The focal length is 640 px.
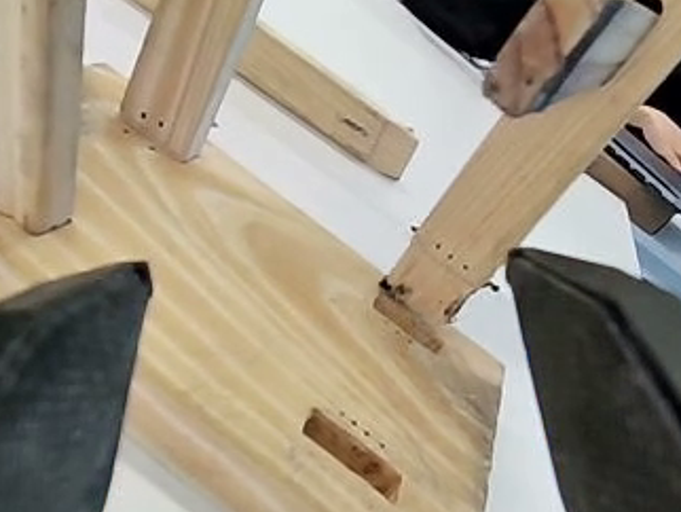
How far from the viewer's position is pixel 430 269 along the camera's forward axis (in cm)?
27.7

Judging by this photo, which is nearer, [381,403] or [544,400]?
[544,400]

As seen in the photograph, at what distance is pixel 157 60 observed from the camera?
0.845ft

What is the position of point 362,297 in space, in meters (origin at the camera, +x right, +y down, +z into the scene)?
(0.010, 0.018, 0.279)

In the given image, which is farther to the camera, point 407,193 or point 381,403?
point 407,193

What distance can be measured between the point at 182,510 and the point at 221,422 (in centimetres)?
3.0

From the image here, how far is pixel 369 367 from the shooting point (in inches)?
9.59

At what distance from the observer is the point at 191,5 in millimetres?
245

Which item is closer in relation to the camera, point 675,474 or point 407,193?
point 675,474

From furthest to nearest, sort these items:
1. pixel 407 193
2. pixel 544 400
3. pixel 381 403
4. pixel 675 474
pixel 407 193 → pixel 381 403 → pixel 544 400 → pixel 675 474

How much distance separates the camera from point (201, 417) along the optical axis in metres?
0.18

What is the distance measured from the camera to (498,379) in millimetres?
296

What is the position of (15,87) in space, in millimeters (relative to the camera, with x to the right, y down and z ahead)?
(-85, -44, 162)

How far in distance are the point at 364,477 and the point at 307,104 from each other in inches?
11.61

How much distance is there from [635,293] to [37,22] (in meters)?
0.14

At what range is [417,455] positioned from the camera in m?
0.22

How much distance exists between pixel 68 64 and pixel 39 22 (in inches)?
0.61

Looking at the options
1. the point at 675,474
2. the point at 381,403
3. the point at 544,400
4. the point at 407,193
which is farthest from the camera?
the point at 407,193

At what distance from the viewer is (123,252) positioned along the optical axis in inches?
8.33

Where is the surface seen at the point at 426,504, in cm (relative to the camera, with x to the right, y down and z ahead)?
(2.7, 7.9, 20.8)

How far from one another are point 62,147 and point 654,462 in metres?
0.17

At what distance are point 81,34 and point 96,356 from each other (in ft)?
0.38

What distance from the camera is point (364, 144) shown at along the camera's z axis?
0.45 m
